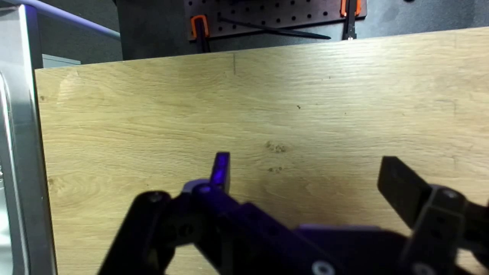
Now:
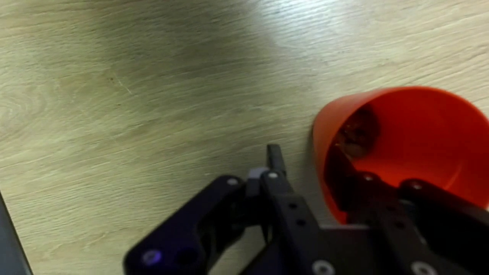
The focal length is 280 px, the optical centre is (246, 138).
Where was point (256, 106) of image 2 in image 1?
hidden
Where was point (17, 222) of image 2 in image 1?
[59, 264]
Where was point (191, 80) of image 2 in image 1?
hidden
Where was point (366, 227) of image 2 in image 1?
on the gripper
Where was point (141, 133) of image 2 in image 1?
hidden
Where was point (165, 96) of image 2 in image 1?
hidden
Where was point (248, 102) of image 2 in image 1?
hidden
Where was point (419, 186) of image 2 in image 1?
on the gripper
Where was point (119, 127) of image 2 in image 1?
hidden
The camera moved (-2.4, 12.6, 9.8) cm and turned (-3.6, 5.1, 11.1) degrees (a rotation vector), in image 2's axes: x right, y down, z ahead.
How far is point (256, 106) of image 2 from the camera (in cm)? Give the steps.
In image 1: hidden, so can't triangulate
Depth by eye ≈ 26.7 cm
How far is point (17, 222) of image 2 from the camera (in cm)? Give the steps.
In image 1: (59, 264)
Lens distortion: small
Without the rotation = (59, 264) rotated by (3.6, -5.1, -11.1) degrees = (55, 287)
Disparity in y = 287 - 222 = 65 px
Pixels from centre = 287 - 138 = 149 px
Depth = (focal length · move down - pixels from centre · move ahead) / disparity = (280 · 12.6 - 149 · 9.8) / 65 = (3528 - 1460.2) / 65 = 2067.8 / 65 = 31.8 cm
